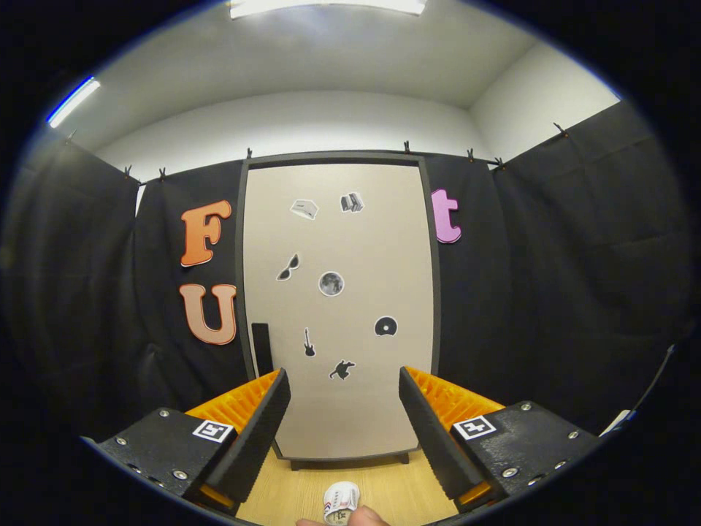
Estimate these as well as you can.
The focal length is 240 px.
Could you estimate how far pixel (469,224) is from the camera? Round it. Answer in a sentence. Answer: The depth is 112 centimeters.
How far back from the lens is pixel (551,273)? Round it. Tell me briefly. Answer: About 79 centimeters.
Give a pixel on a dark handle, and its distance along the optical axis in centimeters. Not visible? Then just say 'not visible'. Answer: (262,349), 37 centimeters
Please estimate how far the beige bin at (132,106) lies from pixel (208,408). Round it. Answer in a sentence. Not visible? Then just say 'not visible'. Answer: not visible
